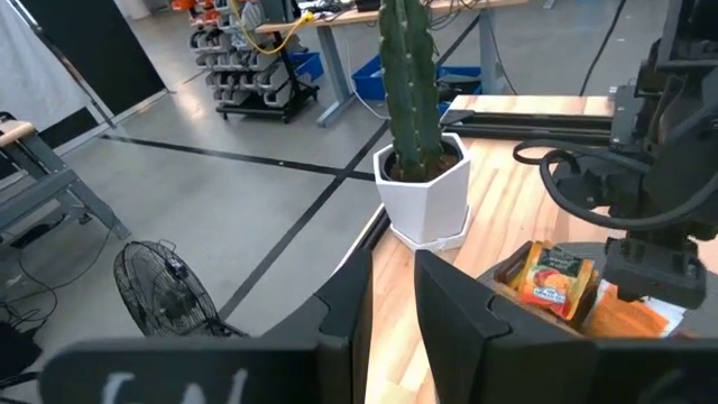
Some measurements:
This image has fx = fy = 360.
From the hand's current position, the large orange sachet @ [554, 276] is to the right.
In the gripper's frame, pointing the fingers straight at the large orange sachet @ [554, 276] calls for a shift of 0.21 m to the right and 0.16 m down.
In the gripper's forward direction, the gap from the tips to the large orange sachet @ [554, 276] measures 0.26 m.
